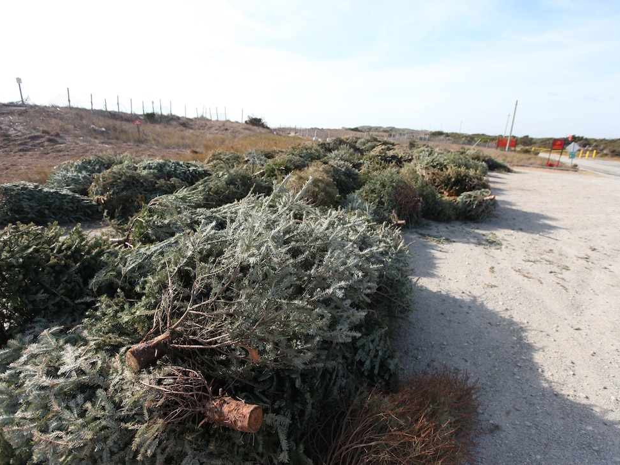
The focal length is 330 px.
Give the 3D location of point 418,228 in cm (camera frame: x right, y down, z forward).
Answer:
(257, -9, 775)

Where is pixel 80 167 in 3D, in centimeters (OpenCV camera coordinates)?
(-579, -163, 846)

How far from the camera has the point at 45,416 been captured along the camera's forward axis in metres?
1.71

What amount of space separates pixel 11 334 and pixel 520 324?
5.08 meters

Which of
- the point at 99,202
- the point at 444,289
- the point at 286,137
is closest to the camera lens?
the point at 444,289

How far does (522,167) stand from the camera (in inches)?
926

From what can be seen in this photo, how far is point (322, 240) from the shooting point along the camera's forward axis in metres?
2.59

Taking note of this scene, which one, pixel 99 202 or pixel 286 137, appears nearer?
pixel 99 202

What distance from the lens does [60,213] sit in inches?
260

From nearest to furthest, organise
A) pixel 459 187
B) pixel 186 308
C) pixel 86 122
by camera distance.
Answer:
1. pixel 186 308
2. pixel 459 187
3. pixel 86 122

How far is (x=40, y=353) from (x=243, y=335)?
130 cm

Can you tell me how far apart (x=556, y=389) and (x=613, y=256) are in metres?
5.30

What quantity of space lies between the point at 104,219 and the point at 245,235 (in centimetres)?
600

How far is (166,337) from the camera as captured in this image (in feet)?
6.29

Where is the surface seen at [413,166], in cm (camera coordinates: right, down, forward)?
(352, -223, 1109)

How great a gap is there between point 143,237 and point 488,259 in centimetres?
570

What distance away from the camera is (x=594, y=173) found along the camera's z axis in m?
22.0

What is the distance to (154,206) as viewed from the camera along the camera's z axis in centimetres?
433

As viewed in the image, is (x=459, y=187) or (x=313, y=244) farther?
(x=459, y=187)

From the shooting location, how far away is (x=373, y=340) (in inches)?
113

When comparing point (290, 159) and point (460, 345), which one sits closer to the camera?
point (460, 345)

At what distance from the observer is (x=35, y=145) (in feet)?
50.0

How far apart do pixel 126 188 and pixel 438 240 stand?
6679 millimetres
